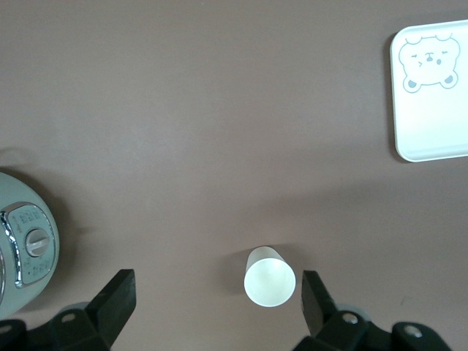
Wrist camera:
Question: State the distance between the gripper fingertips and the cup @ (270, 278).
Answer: Around 27.3 cm

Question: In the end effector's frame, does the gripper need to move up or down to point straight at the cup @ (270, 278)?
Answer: Down

